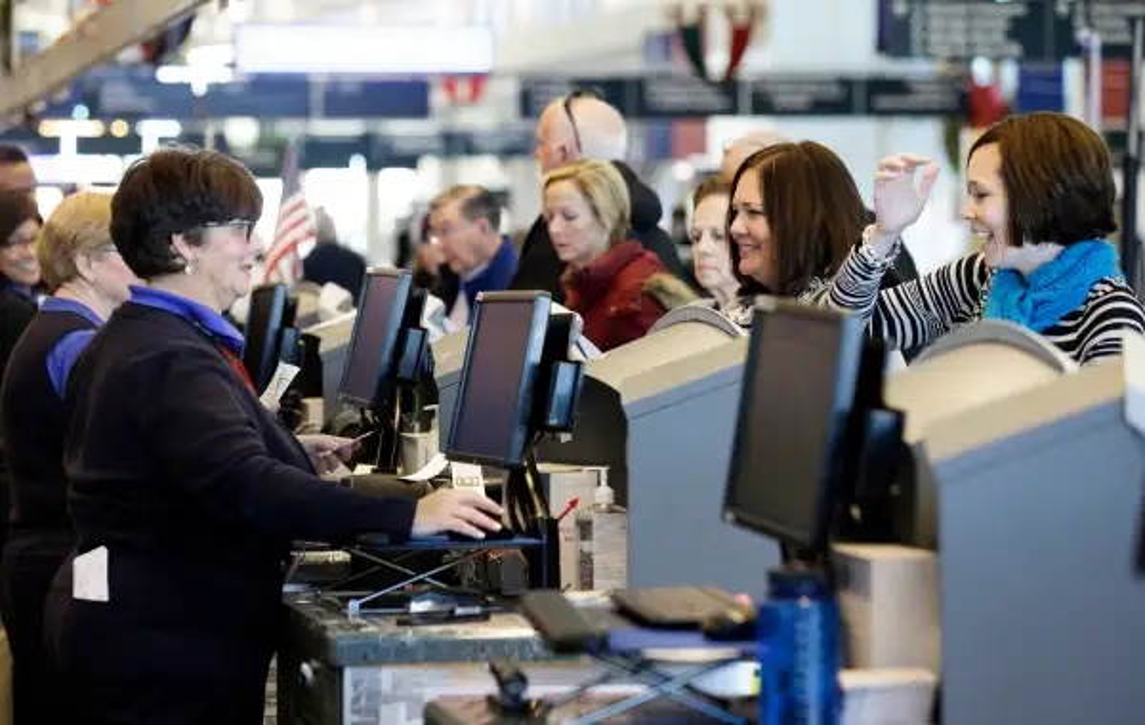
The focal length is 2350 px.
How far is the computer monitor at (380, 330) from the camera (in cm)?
571.5
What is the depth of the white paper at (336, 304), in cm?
1034.4
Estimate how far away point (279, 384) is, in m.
5.68
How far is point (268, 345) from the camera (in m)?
8.09
